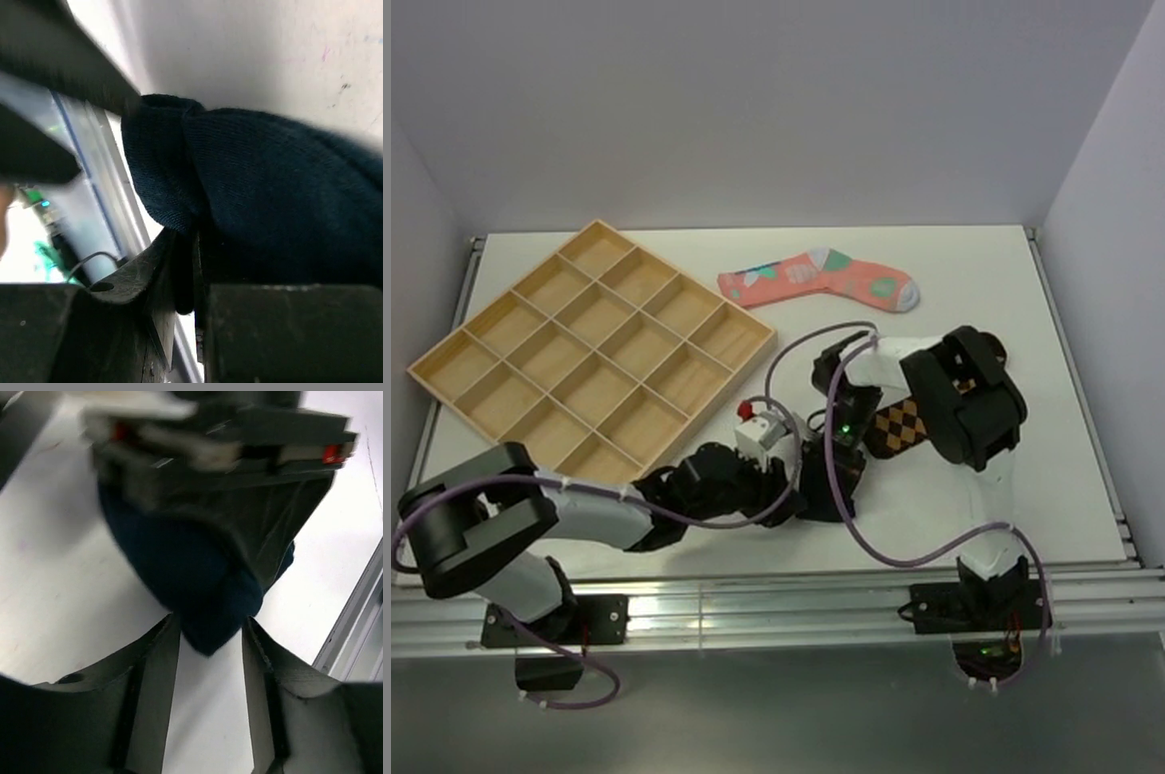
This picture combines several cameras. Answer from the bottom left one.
sideways offset of the dark navy sock at (199, 567) from fingertips: 7 mm to the left.
the dark navy sock at (199, 567) ahead of fingertips along the gripper's pointing direction: 41 mm.
